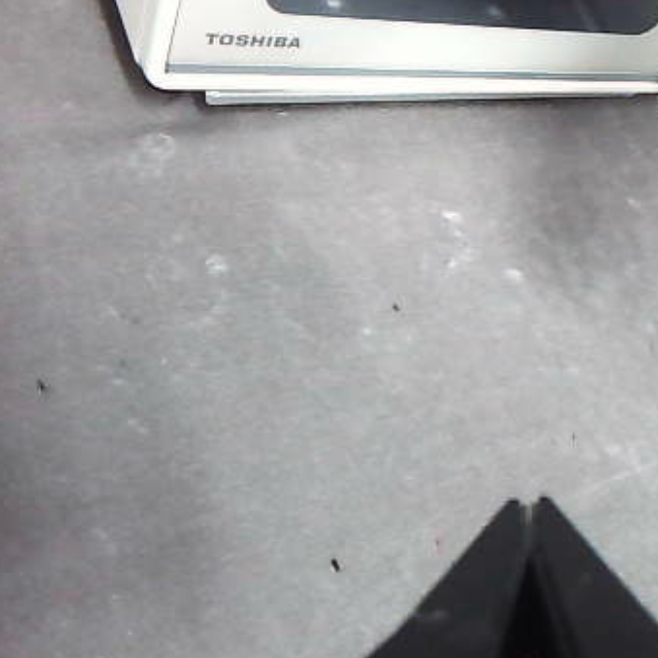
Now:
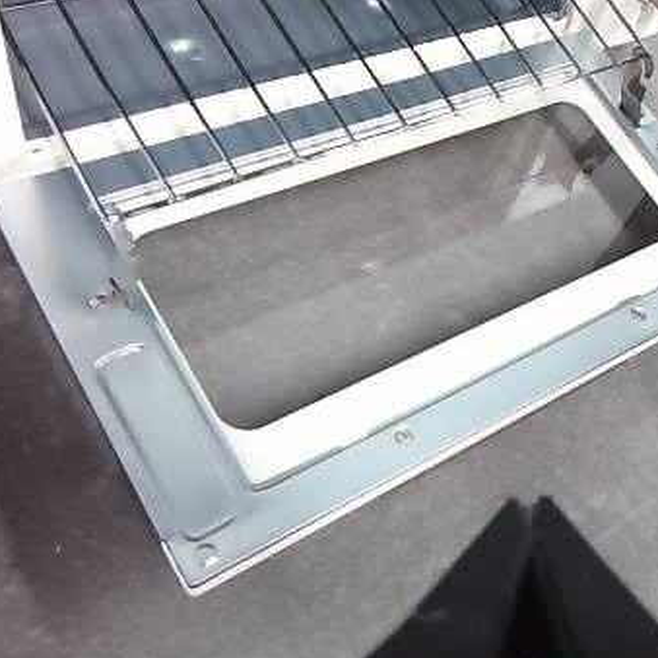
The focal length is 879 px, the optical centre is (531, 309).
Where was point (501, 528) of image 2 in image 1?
on the gripper
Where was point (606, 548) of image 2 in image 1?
[613, 489]
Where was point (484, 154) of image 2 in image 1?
[557, 154]
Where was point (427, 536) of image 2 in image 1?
[466, 437]
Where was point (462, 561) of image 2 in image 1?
on the gripper
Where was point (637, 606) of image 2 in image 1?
on the gripper
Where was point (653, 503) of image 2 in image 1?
out of view
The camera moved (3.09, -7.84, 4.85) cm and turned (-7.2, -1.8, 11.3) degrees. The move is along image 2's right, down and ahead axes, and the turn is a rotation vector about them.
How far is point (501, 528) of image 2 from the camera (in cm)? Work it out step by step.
Same point in image 1: it moves with the camera, so can't triangulate
Depth by eye ≈ 10.9 cm
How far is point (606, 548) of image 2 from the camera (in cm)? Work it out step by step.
Same point in image 1: (613, 489)
Lens distortion: small
Without the rotation = (613, 489) rotated by (7.2, 1.8, -11.3) degrees = (662, 356)
Parallax in y = 356 − 548 = -192 px
Pixels from centre = 356 − 309 = 47 px
Depth = (focal length × move down − pixels from centre × move ahead) / parallax = (879 × (-7.84) − 47 × 4.85) / (-192) = (-6891.36 − 227.95) / (-192) = -7119.31 / (-192) = 37.1 cm
